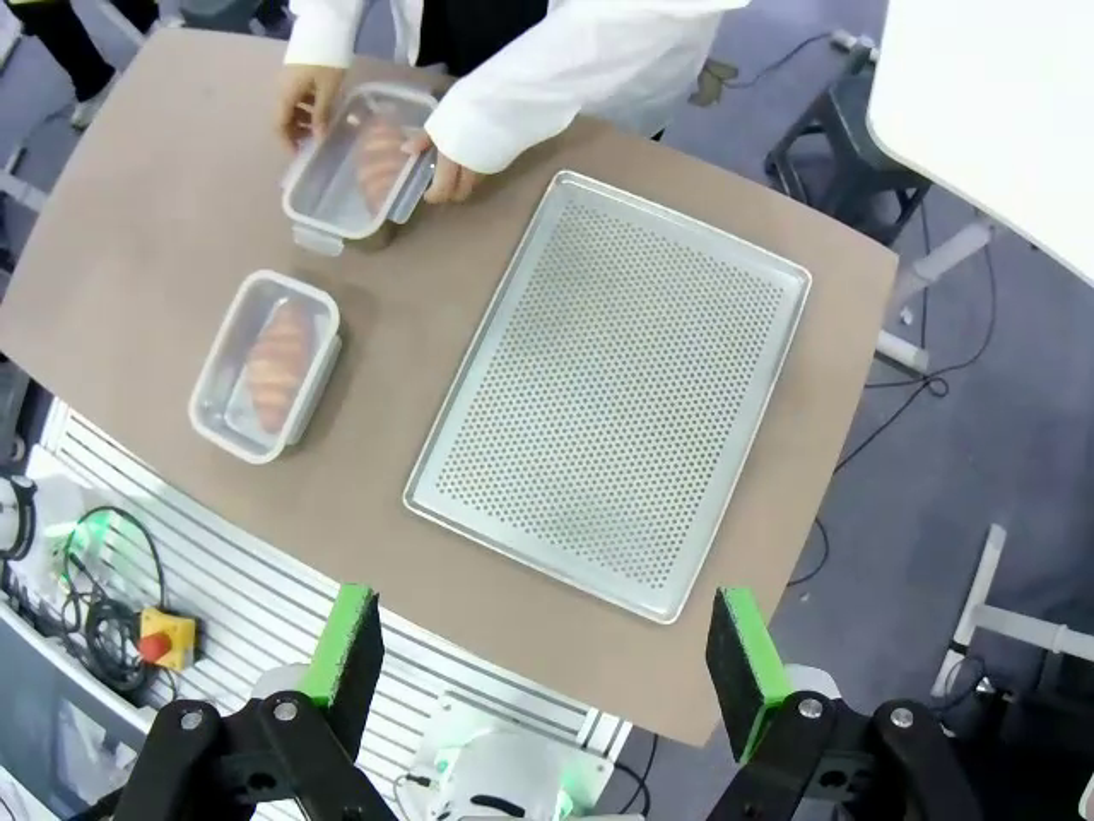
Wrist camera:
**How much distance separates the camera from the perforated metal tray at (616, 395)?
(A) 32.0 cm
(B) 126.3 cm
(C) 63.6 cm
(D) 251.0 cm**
(C) 63.6 cm

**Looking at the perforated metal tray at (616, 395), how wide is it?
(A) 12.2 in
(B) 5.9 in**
(A) 12.2 in

